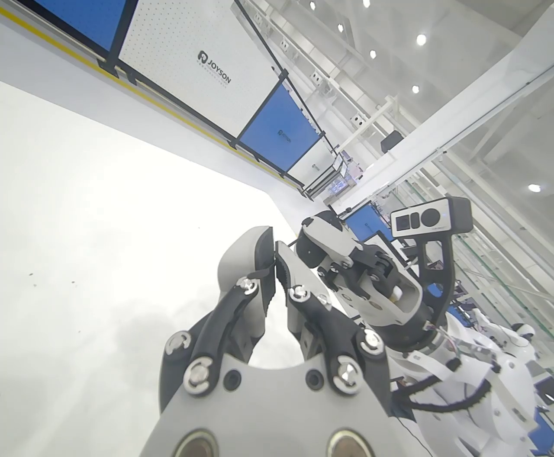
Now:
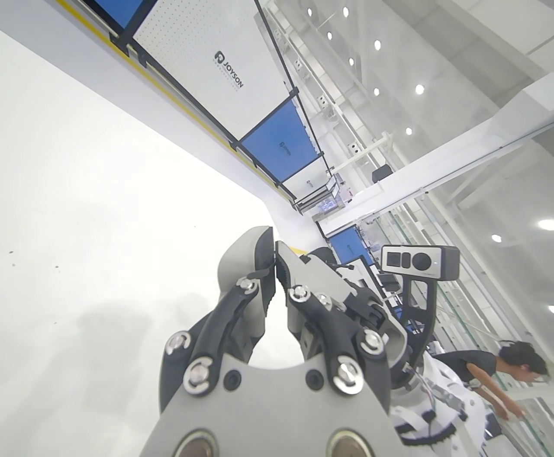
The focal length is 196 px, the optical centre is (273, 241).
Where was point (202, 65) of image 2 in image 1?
[187, 69]
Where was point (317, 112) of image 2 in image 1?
[312, 91]
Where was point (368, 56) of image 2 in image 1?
[357, 16]
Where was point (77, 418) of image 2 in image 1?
[109, 414]
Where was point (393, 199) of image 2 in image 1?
[408, 166]
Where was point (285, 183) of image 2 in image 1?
[290, 172]
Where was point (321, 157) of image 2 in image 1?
[323, 138]
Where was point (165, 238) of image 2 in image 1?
[171, 242]
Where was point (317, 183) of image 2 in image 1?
[323, 165]
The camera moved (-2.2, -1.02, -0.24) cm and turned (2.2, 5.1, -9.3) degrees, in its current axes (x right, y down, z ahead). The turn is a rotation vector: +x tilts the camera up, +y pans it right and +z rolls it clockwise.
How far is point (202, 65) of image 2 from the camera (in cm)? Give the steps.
In image 1: (187, 69)
Lens distortion: small
Corrected for the turn = (187, 69) rotated by (-2.2, -5.1, 9.3) degrees = (198, 63)
Parallax in x = 198 − 202 = -4 px, too small to triangulate
Depth ≈ 166.7 cm
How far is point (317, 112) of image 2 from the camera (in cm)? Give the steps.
In image 1: (312, 91)
Lens distortion: small
Corrected for the turn = (312, 91) rotated by (-2.2, -5.1, 9.3) degrees = (315, 112)
Parallax in x = 315 − 317 = -2 px, too small to triangulate
Depth ≈ 453.8 cm
